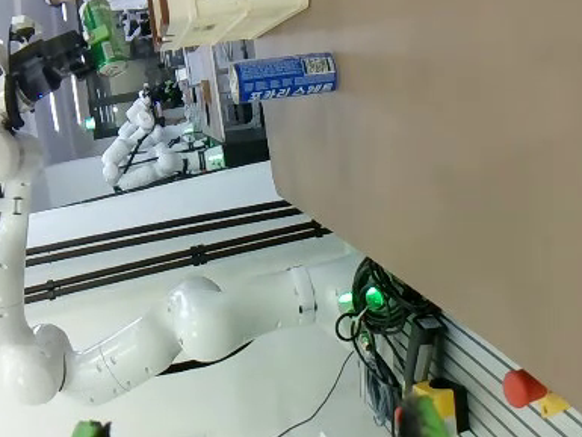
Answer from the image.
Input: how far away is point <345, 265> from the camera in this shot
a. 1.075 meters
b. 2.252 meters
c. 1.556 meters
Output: a.
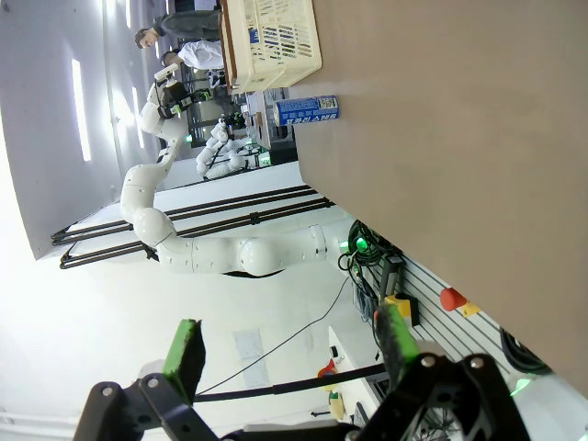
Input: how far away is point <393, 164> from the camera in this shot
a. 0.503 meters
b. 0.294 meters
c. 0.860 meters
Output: a.
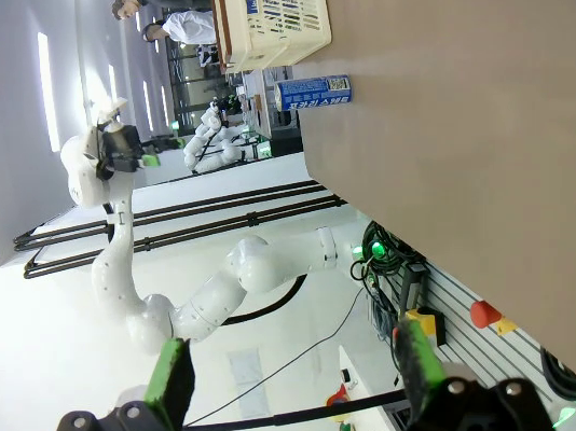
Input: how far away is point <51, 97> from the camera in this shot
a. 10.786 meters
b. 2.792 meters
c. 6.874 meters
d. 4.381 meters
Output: b.
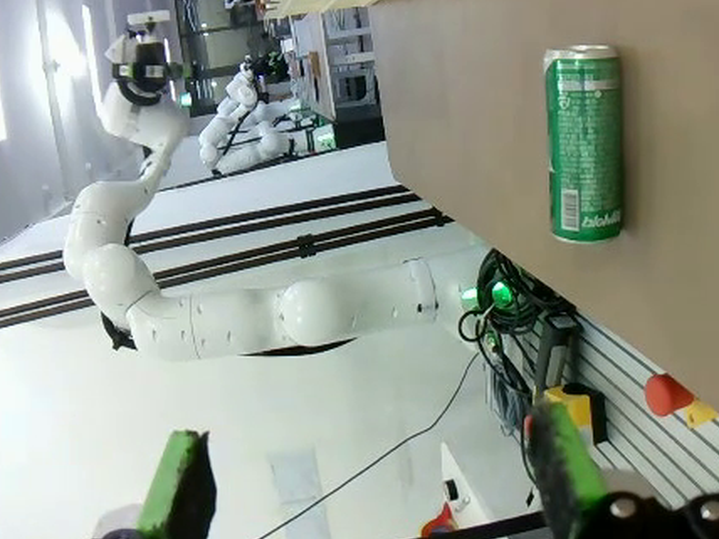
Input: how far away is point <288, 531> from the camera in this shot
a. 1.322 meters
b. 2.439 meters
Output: b.
